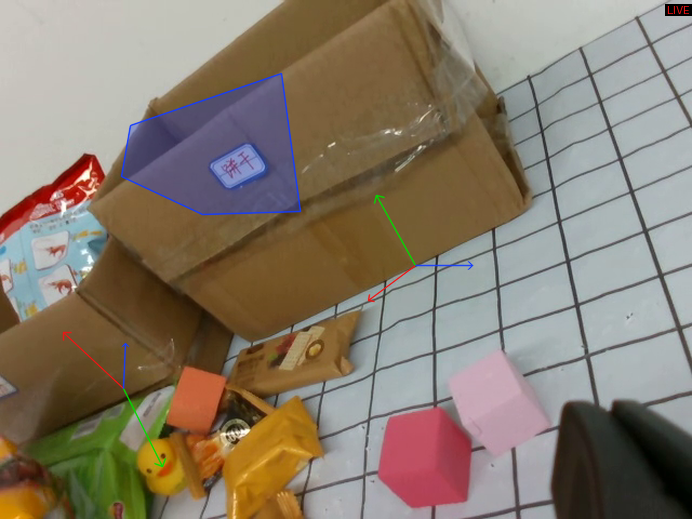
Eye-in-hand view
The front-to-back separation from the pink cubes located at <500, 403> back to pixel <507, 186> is 12.3 cm.
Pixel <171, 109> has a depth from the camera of 61.7 cm.
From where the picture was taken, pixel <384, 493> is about 38.9 cm away.
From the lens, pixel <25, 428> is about 62.1 cm away.
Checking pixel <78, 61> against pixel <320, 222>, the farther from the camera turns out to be pixel <78, 61>.
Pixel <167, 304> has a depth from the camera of 55.6 cm.
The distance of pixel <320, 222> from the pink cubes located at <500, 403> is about 20.5 cm.
